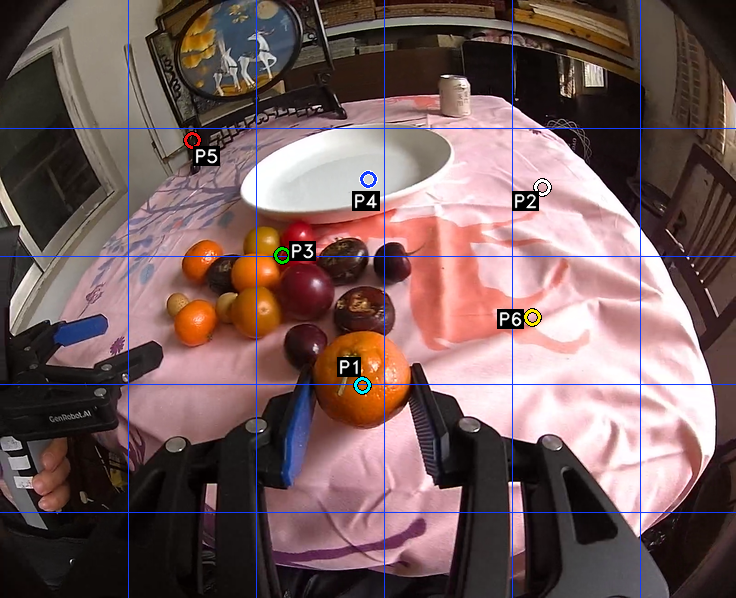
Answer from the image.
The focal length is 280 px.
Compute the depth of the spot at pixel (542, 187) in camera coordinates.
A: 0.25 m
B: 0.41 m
A: 0.25 m

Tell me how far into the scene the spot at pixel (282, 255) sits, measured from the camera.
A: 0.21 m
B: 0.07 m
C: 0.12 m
A: 0.21 m

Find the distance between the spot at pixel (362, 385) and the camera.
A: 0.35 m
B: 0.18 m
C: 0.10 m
C: 0.10 m

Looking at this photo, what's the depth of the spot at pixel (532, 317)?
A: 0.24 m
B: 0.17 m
B: 0.17 m

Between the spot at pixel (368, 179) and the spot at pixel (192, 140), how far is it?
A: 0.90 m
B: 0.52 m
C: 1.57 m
B: 0.52 m

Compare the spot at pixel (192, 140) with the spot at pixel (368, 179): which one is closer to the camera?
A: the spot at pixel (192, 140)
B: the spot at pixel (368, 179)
B: the spot at pixel (368, 179)

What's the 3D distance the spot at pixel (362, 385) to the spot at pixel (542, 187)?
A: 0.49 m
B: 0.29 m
B: 0.29 m

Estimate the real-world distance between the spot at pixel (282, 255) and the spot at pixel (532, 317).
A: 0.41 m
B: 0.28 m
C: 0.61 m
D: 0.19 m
D: 0.19 m

